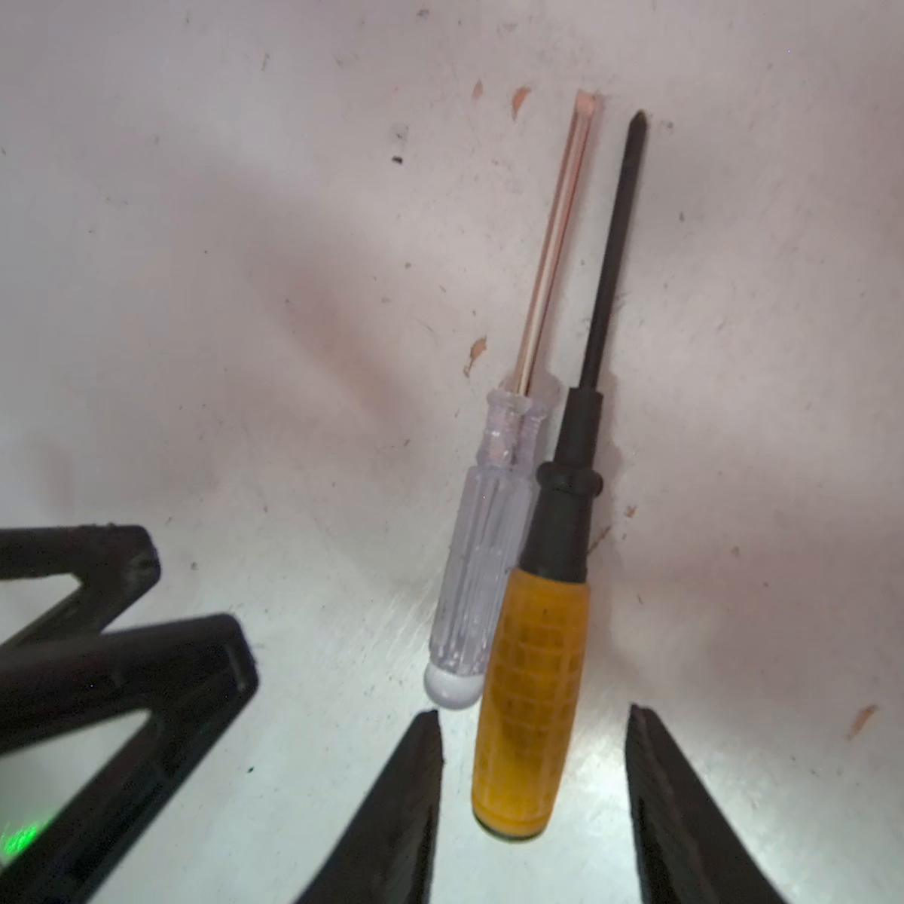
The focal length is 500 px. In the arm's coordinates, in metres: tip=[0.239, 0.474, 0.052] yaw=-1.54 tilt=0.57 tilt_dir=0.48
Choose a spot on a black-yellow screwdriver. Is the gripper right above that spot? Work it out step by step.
Black-yellow screwdriver: at (536, 661)
Where the gripper would land: (540, 700)
Gap right in the image ≈ -0.001 m
Gap up in the image ≈ 0.008 m
Image right, in the arm's axes = (cos(yaw), sin(yaw)) = (cos(-1.54), sin(-1.54)) = (0.031, -1.000)
Image up, in the arm's axes = (-sin(yaw), cos(yaw)) = (1.000, 0.031)
Move = gap right × image right + gap up × image up = -0.001 × (0.031, -1.000) + 0.008 × (1.000, 0.031) = (0.008, 0.001) m
Target = tip + move = (0.239, 0.474) + (0.008, 0.001) = (0.247, 0.475) m
Distance to move = √(0.008² + 0.001²) = 0.008 m
Lined up (within 0.02 m)? 0.008 < 0.02, so yes
